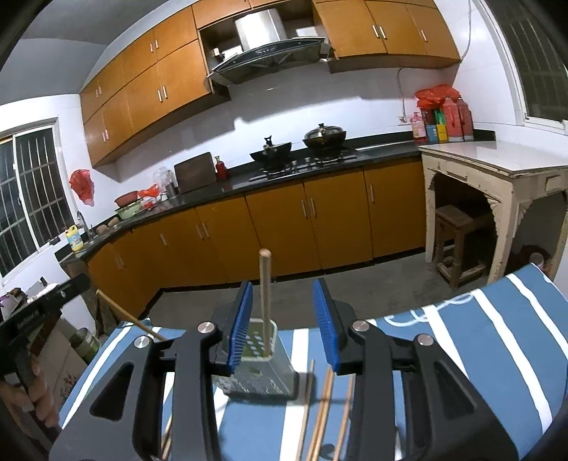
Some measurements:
I'm trying to figure out how much farther back the surface at (190, 174) is than the surface at (329, 248). Any idea?
41 centimetres
Give me the range from the camera to the surface at (308, 340).
37 centimetres
hey which is further back, the surface at (140, 181) or the surface at (406, 100)
The surface at (140, 181)
Which of the two, the surface at (147, 303) or the surface at (321, 409), is further from the camera?
The surface at (147, 303)
Estimate how far the surface at (190, 174) lies from the surface at (147, 303) in the physical scene.
127 centimetres
Please compute the straight-line distance between the surface at (406, 100) and the surface at (140, 181).
278 centimetres
